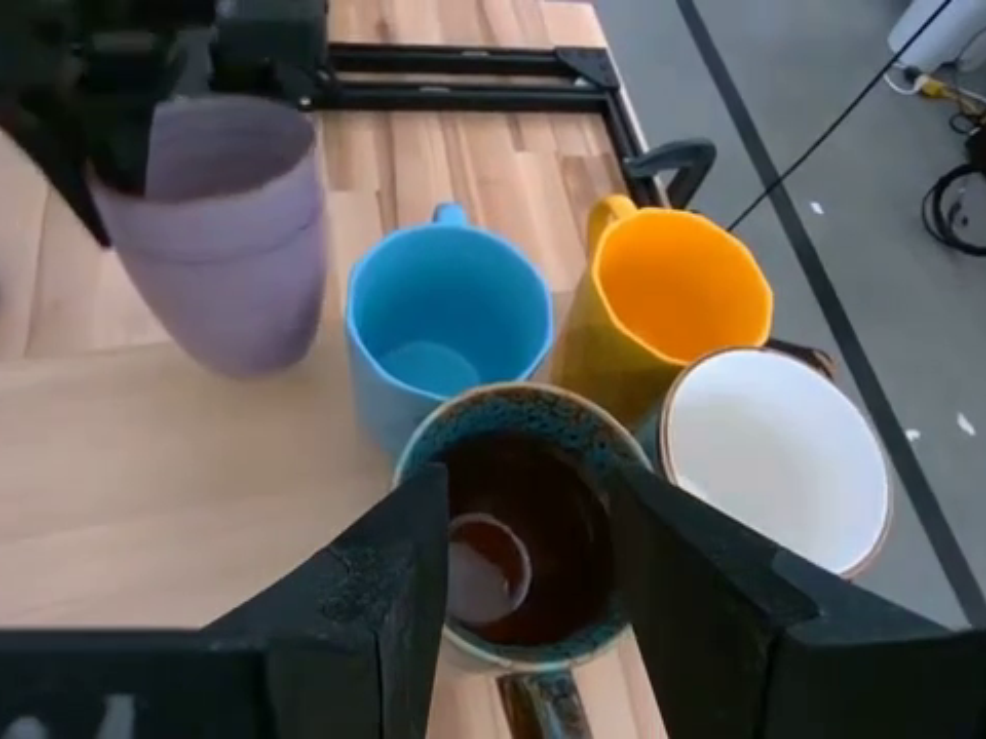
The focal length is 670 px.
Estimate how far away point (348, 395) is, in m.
0.361
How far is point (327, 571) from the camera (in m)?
0.068
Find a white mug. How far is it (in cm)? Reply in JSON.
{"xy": [759, 440], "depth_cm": 25.4}
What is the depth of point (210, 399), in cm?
34.6
